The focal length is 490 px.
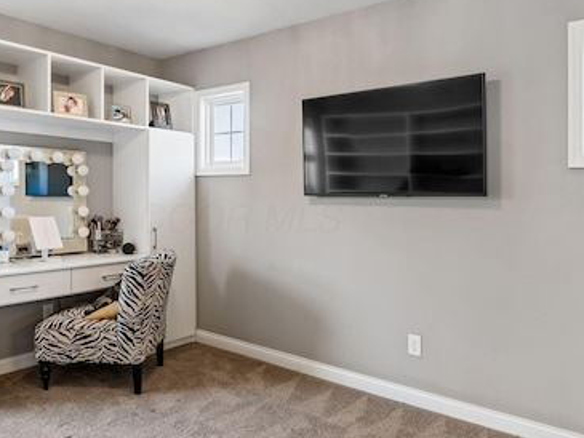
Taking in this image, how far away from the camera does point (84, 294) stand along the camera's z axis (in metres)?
3.69

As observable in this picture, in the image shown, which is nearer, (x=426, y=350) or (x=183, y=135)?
(x=426, y=350)

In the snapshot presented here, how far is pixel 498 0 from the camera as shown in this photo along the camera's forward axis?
9.32 feet

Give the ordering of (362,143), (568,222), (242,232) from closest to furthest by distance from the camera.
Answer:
(568,222)
(362,143)
(242,232)

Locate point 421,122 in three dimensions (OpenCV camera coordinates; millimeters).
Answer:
(741, -566, 2970)

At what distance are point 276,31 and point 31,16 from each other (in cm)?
174

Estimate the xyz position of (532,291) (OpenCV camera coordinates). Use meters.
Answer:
(1.26, 0.39, 2.78)

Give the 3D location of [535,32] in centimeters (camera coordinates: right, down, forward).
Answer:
(126, -98, 274)

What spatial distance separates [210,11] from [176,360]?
2.53m

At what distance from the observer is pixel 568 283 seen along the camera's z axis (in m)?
2.69

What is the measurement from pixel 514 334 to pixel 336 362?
1.14m

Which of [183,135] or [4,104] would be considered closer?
[4,104]

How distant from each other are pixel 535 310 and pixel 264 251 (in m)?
1.82

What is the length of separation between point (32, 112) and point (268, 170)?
168cm

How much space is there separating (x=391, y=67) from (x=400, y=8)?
0.36 meters

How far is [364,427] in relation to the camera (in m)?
2.80

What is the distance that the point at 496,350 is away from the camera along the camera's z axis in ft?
9.48

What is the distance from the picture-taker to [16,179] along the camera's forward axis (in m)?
3.30

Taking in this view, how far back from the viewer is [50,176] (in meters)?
3.52

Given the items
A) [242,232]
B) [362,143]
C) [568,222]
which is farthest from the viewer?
[242,232]

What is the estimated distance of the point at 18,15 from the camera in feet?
10.6

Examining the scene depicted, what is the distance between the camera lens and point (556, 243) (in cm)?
271

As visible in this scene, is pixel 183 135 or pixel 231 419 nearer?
pixel 231 419
